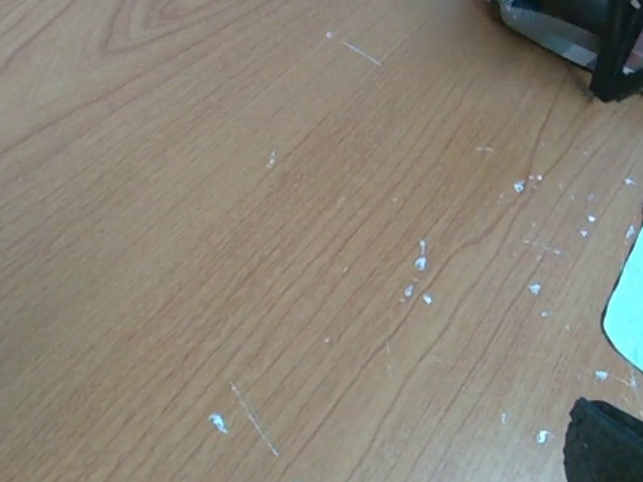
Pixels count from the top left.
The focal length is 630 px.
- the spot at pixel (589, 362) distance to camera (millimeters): 298
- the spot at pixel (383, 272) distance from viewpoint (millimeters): 275
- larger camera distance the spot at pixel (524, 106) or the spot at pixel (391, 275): spot at pixel (524, 106)
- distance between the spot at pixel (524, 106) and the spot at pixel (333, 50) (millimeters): 116
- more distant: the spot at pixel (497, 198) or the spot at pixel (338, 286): spot at pixel (497, 198)
